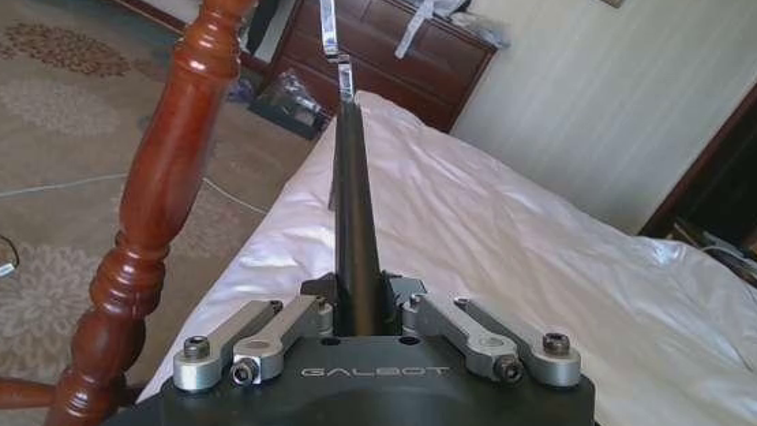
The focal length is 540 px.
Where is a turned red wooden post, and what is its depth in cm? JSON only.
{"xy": [165, 176], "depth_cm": 71.3}
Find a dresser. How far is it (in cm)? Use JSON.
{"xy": [431, 83], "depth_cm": 318.6}
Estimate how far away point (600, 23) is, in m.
3.387
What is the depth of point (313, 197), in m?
0.952
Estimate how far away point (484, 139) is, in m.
3.732
